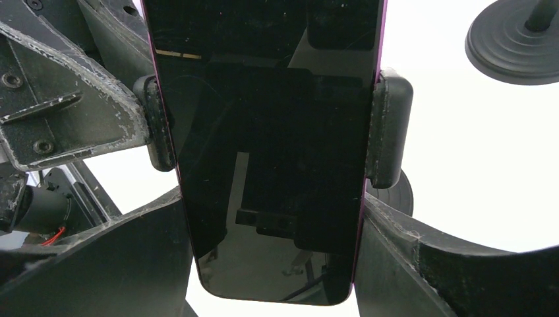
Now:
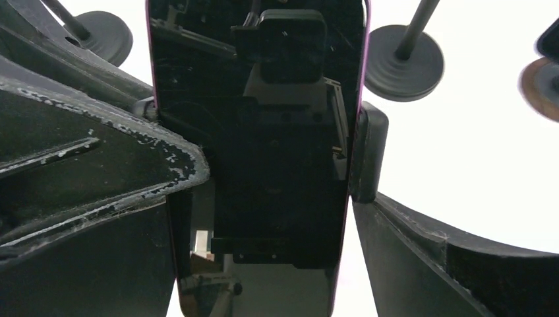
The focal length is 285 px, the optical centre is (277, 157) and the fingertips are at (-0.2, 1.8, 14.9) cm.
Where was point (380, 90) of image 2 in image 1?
[494, 70]
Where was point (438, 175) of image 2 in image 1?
out of view
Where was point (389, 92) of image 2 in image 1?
[507, 72]
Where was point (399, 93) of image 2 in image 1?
[522, 73]
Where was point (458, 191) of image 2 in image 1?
out of view
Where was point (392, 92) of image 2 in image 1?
[512, 71]
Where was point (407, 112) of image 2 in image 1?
[531, 98]
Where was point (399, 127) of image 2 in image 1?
[516, 115]
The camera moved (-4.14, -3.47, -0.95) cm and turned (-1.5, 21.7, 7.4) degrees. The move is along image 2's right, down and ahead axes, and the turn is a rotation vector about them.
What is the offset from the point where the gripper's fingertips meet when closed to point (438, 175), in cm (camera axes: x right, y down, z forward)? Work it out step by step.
Same point in image 1: out of view, so can't triangulate
Estimated depth ≈ 32.1 cm
Right of the camera ≈ 18.4 cm
Down from the camera ≈ 2.0 cm
From the fingertips = (right, down, depth) − fingertips = (18.4, 2.0, 32.1) − (-0.2, 1.8, 14.9) = (18.6, 0.2, 17.2) cm
Between the fingers? no
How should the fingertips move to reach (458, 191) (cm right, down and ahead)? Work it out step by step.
Same point in image 1: out of view, so can't triangulate
Estimated depth ≈ 31.4 cm
Right of the camera ≈ 20.2 cm
Down from the camera ≈ 3.8 cm
From the fingertips = (right, down, depth) − fingertips = (20.2, 3.8, 31.4) − (-0.2, 1.8, 14.9) = (20.4, 2.0, 16.5) cm
Between the fingers? no
